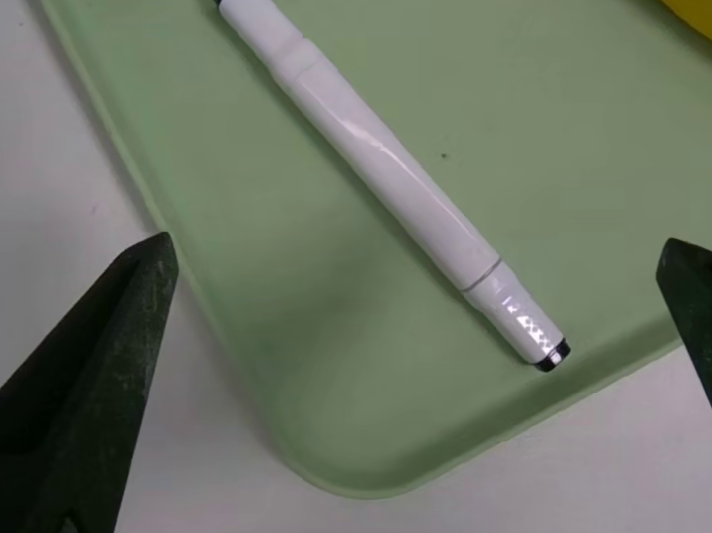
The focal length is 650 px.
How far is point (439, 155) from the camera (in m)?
0.21
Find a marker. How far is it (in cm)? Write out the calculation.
Pixel: (383, 157)
Opposite edges: (369, 189), (410, 154)
Size in the image = √((410 - 369)² + (189 - 154)²) = 54 px
Real size ≈ 1.6 cm
Depth = focal length · real size / size in the image = 650 · 1.6 / 54 = 19.3 cm
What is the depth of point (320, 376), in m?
0.21
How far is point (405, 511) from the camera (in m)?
0.21
